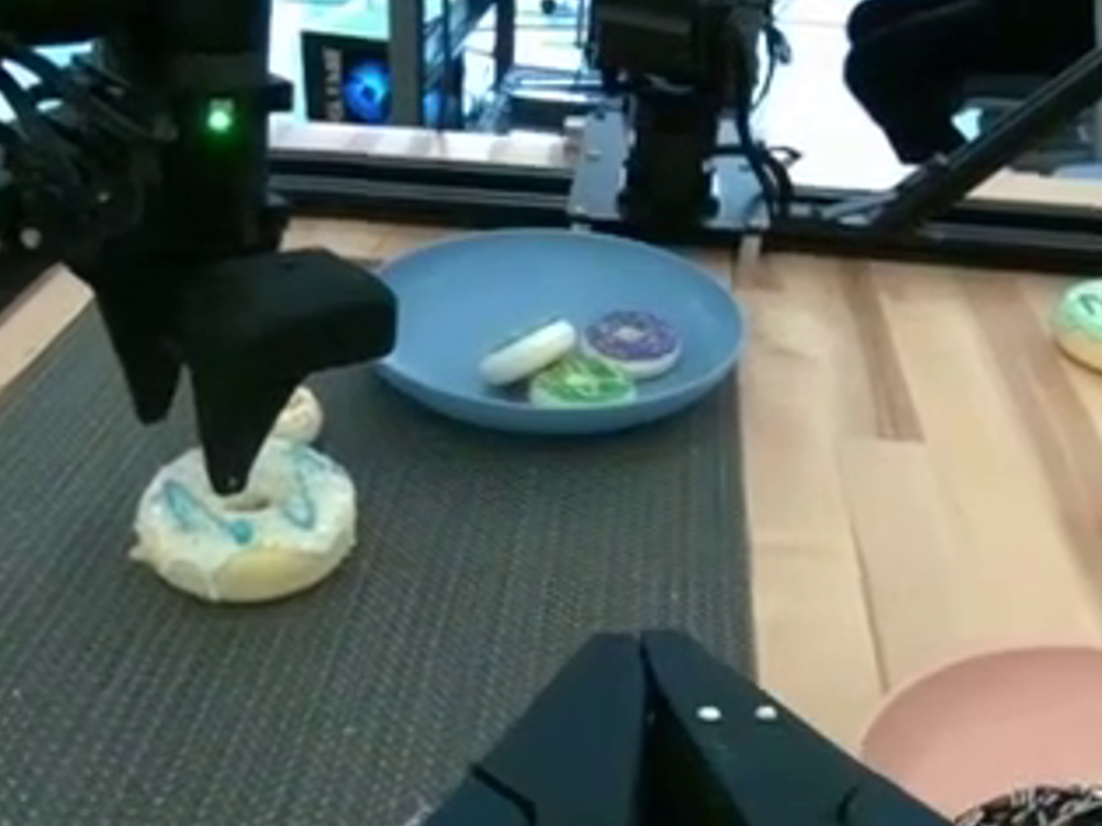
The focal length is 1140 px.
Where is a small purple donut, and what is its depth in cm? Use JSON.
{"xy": [631, 337], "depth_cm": 59.2}
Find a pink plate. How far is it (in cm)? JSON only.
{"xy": [1051, 712], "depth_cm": 38.4}
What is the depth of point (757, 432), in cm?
55.5
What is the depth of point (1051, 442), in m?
0.562
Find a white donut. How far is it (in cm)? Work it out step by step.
Position in the image: (250, 547)
Edge pixels: (138, 536), (354, 509)
Apparent span = √((354 − 138)² + (536 − 509)²) = 218 px
Physical span ≈ 8.1 cm
Depth = focal length × physical span ÷ apparent span = 1140 × 8.1 ÷ 218 = 42.4 cm
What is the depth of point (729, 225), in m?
0.729
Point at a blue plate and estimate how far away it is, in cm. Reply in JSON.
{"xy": [484, 285], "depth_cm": 64.9}
